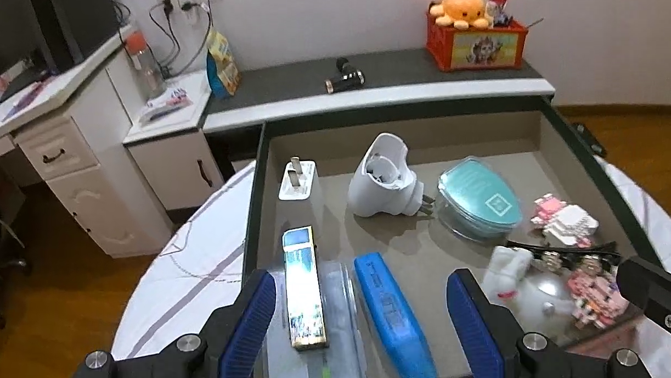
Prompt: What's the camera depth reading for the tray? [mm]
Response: 217 millimeters

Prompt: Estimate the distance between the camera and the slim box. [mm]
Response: 186 millimeters

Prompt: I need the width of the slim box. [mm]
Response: 21 millimeters

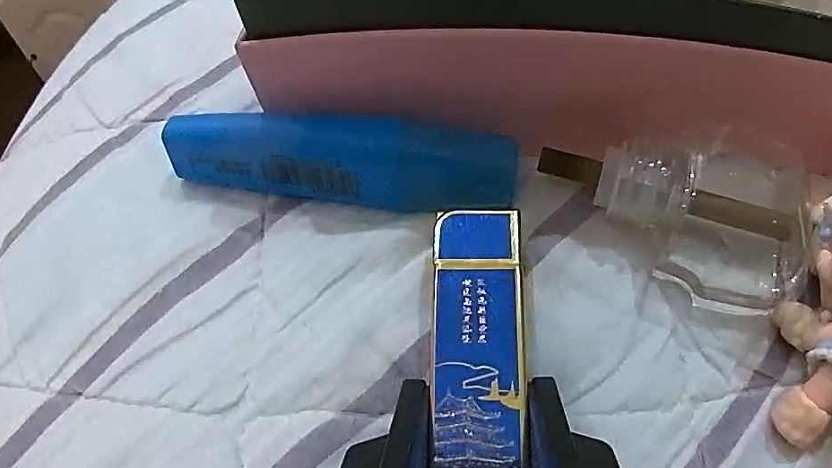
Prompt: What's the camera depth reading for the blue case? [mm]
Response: 138 millimeters

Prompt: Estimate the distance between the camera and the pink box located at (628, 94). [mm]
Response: 132 millimeters

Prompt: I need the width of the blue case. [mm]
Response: 24 millimeters

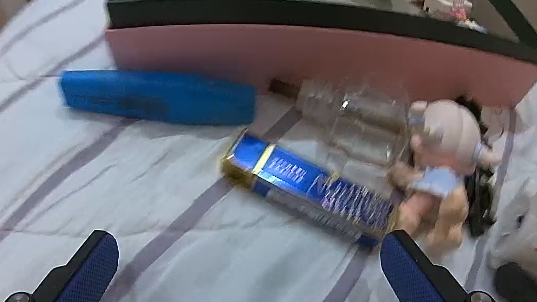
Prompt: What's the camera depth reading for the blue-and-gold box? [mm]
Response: 130 millimeters

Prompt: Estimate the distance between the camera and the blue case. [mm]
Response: 146 millimeters

